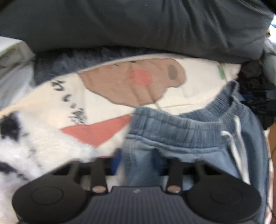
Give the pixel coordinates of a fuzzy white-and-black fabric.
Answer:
[26,146]

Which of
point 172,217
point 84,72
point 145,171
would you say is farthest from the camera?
point 84,72

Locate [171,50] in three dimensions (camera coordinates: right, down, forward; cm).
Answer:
(7.5, -15.8, 24.4)

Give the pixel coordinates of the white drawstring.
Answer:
(241, 147)

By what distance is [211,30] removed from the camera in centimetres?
17.8

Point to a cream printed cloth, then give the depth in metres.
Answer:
(121,89), 0.184 metres

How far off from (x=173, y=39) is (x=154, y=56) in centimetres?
5.8

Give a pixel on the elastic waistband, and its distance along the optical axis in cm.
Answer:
(186, 124), 14.6 cm

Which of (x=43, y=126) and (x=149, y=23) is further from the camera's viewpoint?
(x=149, y=23)

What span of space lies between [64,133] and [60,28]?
0.145 m

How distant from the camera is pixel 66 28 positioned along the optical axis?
120mm

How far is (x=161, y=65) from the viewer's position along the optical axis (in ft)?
0.779

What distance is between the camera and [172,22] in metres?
0.161

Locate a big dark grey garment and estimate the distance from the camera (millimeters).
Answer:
(138,22), 152 millimeters

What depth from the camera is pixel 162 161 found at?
105 mm

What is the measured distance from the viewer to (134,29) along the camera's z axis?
165 millimetres

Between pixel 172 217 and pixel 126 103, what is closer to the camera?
pixel 172 217

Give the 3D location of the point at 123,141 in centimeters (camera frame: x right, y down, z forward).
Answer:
(-1.7, 2.3, 14.9)

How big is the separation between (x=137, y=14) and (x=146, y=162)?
0.204 meters

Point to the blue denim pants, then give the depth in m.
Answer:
(181, 138), 0.148 m

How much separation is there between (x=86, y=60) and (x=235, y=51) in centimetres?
35.9

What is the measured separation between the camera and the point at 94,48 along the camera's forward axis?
0.189m

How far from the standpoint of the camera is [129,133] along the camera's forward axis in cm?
15.0
